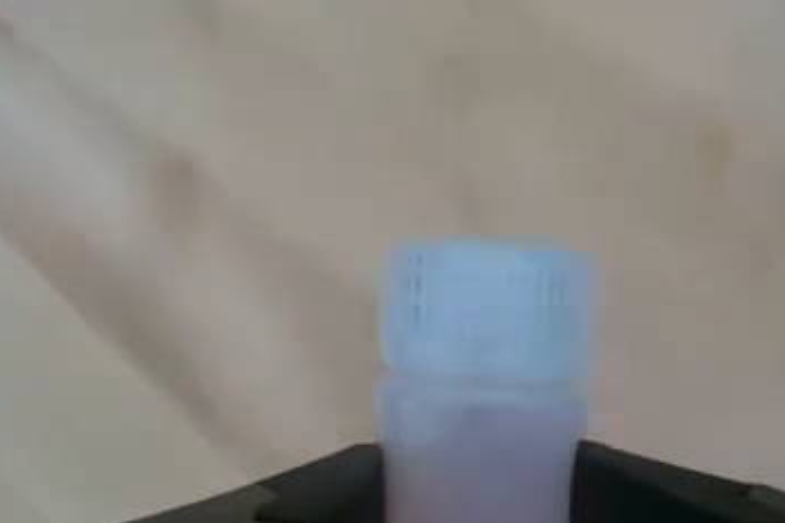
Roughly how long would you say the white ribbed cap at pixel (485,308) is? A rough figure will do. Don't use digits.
three centimetres

